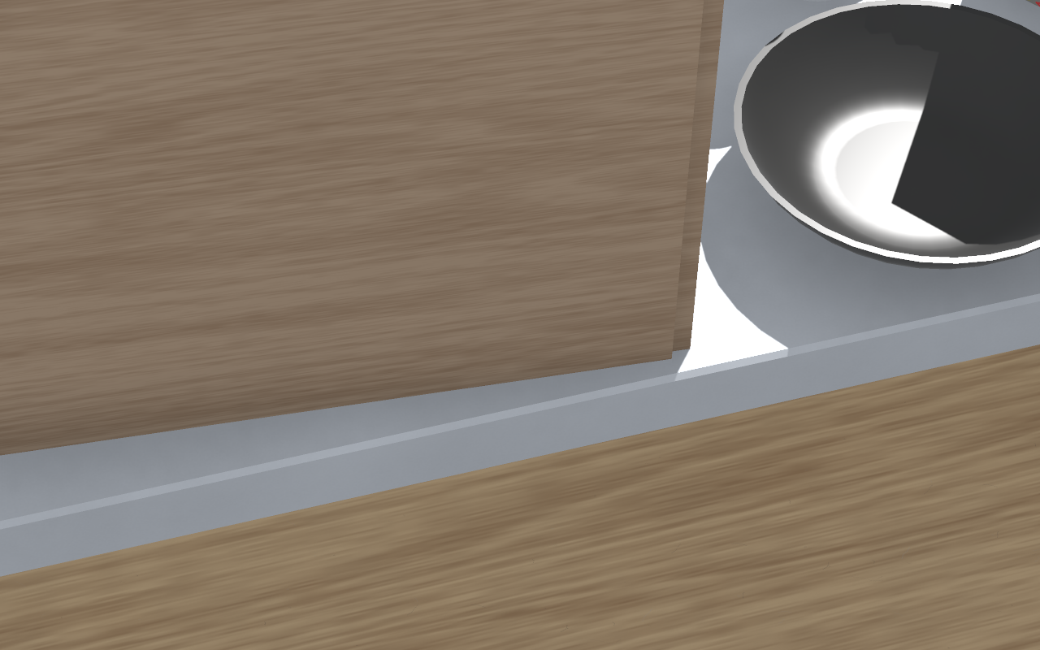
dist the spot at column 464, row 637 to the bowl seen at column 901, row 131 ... 78.4 cm.
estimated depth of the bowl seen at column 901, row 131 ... 97.8 cm.
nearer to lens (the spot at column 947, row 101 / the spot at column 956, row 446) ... The spot at column 947, row 101.
